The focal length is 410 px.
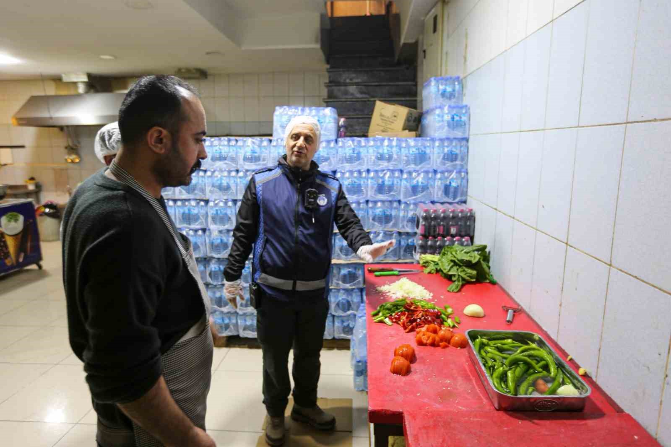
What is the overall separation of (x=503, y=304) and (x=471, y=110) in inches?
59.6

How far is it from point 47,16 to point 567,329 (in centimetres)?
490

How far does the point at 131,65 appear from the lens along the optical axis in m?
6.20

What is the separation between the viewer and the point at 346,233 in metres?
2.29

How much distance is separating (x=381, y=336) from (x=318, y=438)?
1.06 metres

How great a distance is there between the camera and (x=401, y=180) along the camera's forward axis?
3.27m

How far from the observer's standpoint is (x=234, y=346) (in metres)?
3.49

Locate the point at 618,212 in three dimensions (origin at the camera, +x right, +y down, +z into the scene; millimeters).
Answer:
(844, -33, 1213)

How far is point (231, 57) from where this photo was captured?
5.78 meters

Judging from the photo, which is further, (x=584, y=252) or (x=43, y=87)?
(x=43, y=87)

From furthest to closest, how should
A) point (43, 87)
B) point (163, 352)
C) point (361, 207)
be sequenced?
1. point (43, 87)
2. point (361, 207)
3. point (163, 352)

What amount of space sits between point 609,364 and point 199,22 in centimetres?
442

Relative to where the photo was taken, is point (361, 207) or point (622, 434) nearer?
point (622, 434)

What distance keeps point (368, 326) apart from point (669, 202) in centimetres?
115

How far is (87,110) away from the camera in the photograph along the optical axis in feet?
21.9

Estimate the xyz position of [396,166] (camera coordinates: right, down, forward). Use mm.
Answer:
(487, -460, 3270)

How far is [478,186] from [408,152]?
68cm

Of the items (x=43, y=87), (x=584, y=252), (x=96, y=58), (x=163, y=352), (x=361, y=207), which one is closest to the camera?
(x=163, y=352)

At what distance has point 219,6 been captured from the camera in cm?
451

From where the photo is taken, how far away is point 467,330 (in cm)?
155

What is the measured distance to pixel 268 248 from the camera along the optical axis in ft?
7.11

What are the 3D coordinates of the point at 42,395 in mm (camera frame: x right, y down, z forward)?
(-1976, 1158, 2746)

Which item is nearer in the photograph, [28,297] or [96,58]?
[28,297]
